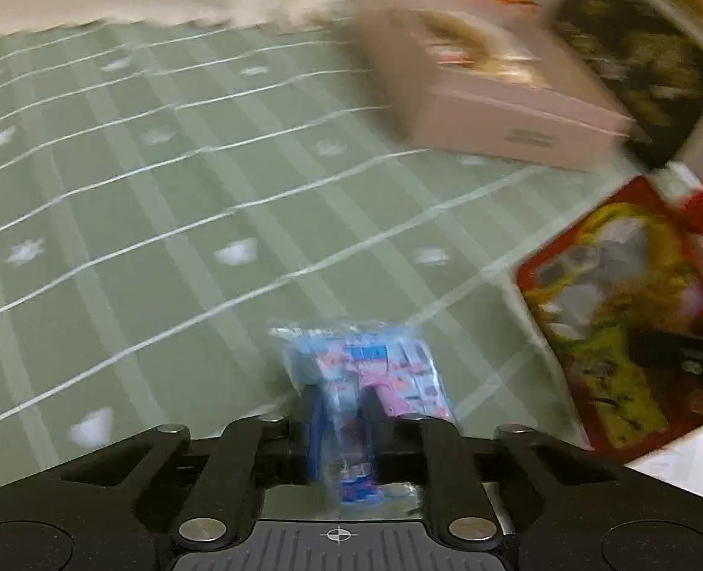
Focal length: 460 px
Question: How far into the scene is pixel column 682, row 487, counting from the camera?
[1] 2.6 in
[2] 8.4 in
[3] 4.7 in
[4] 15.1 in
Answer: [2] 8.4 in

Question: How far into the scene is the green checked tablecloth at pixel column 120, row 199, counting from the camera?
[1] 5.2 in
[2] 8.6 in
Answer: [2] 8.6 in

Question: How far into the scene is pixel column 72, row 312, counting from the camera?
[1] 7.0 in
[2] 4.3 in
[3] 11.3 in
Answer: [1] 7.0 in

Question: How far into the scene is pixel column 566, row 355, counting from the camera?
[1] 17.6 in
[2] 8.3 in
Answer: [2] 8.3 in

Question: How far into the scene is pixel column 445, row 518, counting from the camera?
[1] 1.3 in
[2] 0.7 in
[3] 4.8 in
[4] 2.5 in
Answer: [4] 2.5 in

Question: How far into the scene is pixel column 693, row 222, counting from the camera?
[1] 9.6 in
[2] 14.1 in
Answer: [2] 14.1 in

